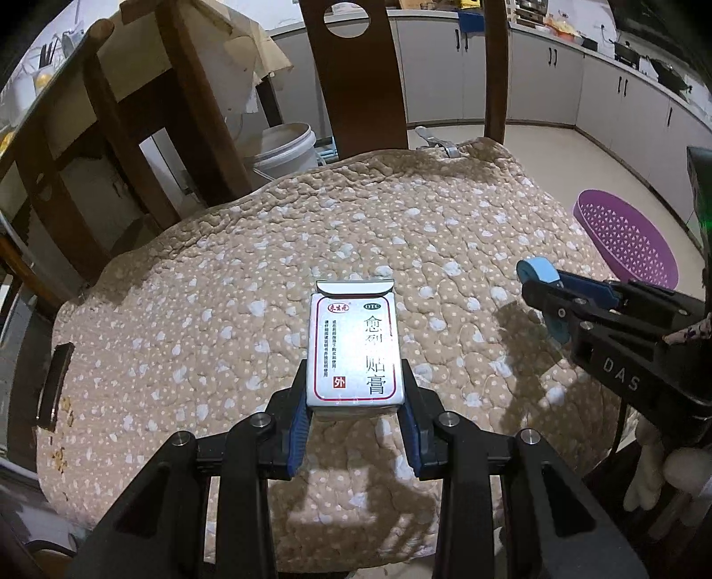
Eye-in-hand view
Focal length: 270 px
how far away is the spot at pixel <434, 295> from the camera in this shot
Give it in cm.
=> 21 centimeters
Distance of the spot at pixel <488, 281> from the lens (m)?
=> 0.21 meters
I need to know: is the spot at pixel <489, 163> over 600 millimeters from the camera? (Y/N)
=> N
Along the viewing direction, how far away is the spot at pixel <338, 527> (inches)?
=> 5 inches
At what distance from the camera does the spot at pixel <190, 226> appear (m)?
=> 0.30 meters
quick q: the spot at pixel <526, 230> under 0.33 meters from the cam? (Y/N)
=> Y
